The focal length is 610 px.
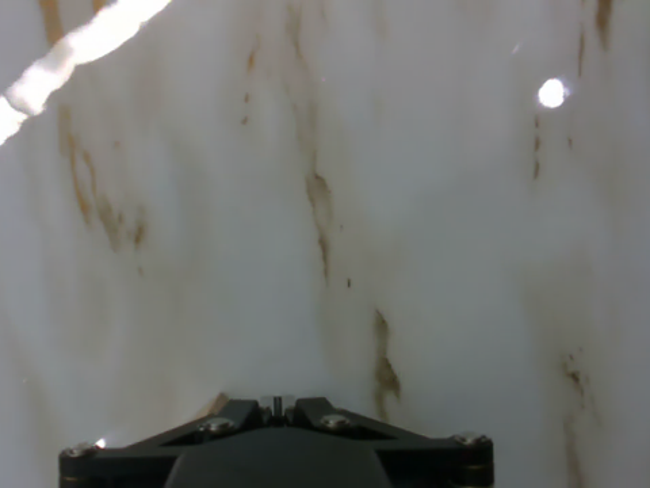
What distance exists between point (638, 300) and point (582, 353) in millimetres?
33

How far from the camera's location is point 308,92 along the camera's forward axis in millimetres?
276

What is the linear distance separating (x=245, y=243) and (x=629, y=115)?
17.7cm

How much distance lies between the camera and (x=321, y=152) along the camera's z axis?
276mm

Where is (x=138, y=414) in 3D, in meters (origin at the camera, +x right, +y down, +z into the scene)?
(-0.086, 0.078, 0.278)

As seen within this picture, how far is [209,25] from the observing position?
10.87 inches

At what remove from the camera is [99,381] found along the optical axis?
10.96 inches

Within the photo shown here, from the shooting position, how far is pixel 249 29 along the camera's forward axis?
0.276m

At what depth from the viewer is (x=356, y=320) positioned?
277 millimetres

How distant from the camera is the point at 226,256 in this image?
27.7cm

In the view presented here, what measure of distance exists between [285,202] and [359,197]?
0.111 feet

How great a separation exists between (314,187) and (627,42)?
0.149m

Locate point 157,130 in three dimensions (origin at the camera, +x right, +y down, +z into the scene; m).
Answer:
(-0.077, -0.052, 0.277)

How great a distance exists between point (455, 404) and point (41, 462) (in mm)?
192

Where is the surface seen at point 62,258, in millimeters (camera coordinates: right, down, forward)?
(-122, 7, 278)

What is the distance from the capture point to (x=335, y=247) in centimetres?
27.7

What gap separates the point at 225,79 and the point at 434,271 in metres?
0.128

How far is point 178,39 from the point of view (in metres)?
0.276
